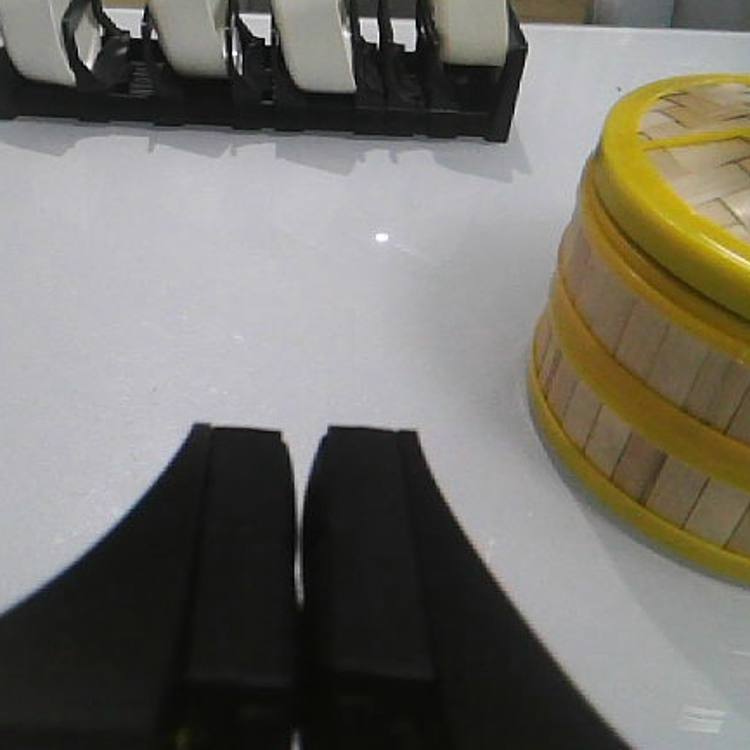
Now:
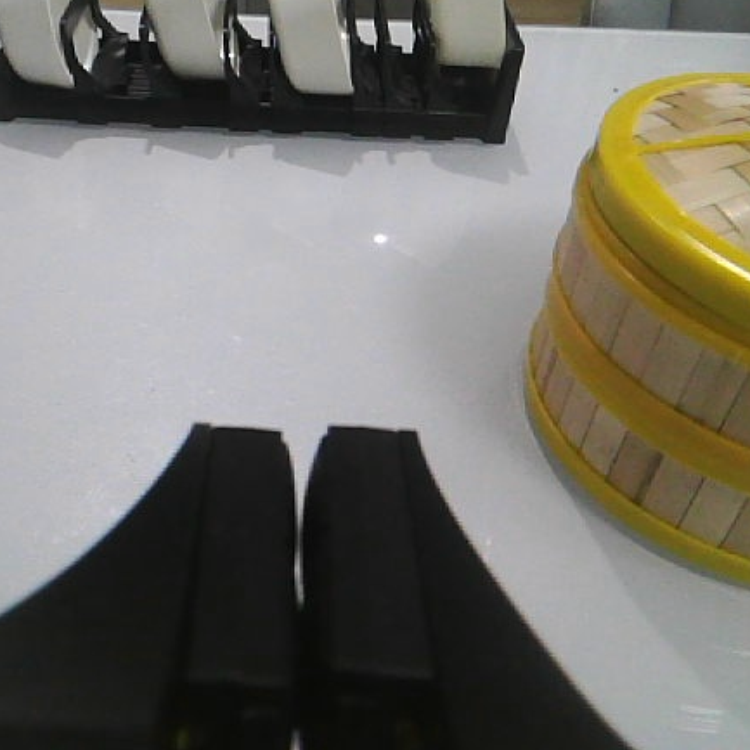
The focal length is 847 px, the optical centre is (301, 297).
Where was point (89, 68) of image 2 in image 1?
[91, 66]
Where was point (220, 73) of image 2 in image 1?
[223, 71]
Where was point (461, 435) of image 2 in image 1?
[464, 435]
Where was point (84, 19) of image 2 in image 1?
[86, 17]
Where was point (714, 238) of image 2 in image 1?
[719, 231]
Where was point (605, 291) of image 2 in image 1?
[609, 291]
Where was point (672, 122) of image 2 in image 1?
[676, 119]
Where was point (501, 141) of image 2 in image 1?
[504, 139]
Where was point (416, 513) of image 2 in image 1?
on the gripper
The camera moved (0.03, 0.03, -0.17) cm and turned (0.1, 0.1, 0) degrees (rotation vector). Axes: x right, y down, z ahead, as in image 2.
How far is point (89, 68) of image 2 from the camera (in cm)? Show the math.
In image 1: (91, 66)
Lens distortion: small
Corrected for the turn = (91, 66) rotated by (-0.1, -0.1, 0) degrees = (90, 67)
Disparity in x = 90 − 89 = 1 px, too small to triangulate
Depth ≈ 67.5 cm
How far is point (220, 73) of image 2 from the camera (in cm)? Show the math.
In image 1: (223, 71)
Lens distortion: small
Corrected for the turn = (223, 71) rotated by (-0.1, -0.1, 0) degrees = (222, 73)
Disparity in x = 222 − 220 = 2 px, too small to triangulate
Depth ≈ 65.6 cm
